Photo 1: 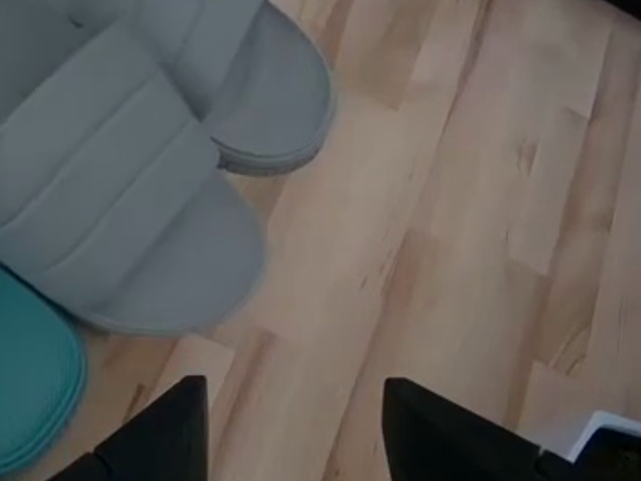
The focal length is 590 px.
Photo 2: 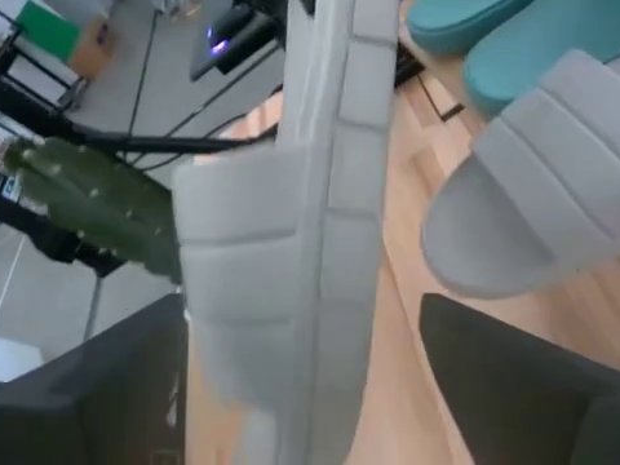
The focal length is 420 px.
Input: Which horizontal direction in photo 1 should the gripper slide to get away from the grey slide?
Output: Right.
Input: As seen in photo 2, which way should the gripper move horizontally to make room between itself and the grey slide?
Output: Left.
